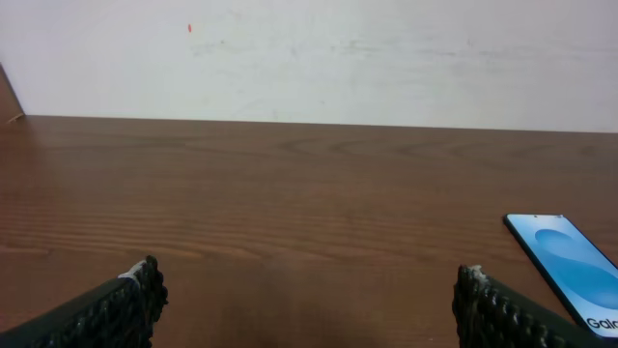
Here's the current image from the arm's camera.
For alignment with the phone, what lateral step should the arm take in cm? Reply in plain English.
I'd say 26.4 centimeters right.

What's the forward offset of the phone from the fingertips along the tool axis in cm? Reply in plain English.
Looks like 16.4 centimeters.

